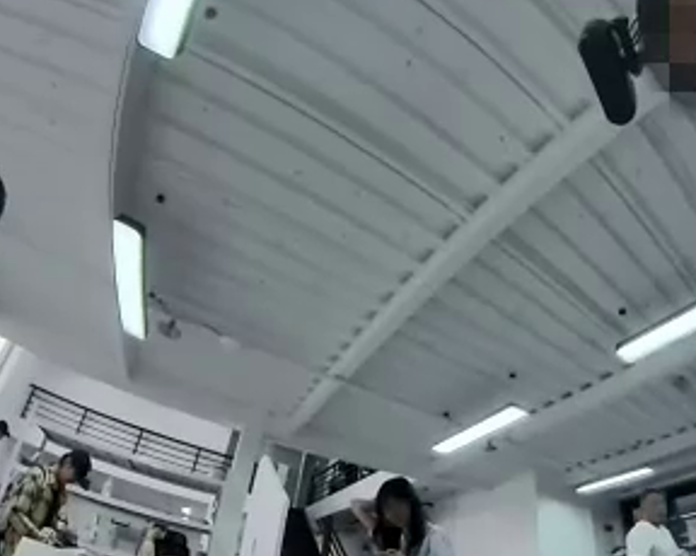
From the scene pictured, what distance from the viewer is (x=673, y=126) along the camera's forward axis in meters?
1.373

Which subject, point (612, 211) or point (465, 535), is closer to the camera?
point (612, 211)

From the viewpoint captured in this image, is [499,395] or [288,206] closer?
[288,206]

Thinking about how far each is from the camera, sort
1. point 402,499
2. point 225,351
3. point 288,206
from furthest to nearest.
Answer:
1. point 225,351
2. point 288,206
3. point 402,499

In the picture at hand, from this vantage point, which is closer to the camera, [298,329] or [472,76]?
[472,76]

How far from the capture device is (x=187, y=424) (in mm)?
8878

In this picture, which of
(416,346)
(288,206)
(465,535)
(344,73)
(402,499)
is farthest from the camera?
(465,535)

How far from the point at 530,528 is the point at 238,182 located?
503.8cm

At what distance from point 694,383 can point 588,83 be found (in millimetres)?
3131

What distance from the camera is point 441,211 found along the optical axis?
214.1 centimetres

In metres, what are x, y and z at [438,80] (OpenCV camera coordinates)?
(0.354, -0.937, 1.696)

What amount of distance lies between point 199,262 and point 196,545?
4.621 metres

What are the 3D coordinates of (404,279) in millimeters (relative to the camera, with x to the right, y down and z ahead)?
(378, 1, 2554)

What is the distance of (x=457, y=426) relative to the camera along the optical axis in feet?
12.592

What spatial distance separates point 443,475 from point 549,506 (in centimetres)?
167.1

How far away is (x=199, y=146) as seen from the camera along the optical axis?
7.358ft

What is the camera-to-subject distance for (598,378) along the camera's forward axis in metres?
2.719

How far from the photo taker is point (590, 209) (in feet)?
5.962

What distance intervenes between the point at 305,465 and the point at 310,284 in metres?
7.077

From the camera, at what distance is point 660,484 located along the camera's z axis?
3.734m

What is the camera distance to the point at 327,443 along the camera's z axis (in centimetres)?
452.6

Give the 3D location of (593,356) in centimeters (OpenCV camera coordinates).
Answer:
(203.3, 58.2, 256.0)

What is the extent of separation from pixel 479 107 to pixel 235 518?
4.074 metres
